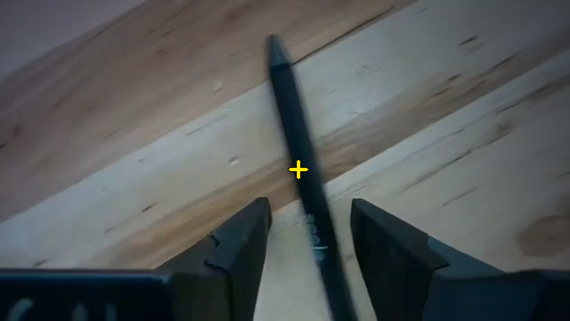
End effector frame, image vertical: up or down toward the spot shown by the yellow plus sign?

Up

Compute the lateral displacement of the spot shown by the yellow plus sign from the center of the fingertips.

6 millimetres to the left

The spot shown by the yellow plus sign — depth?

106 millimetres

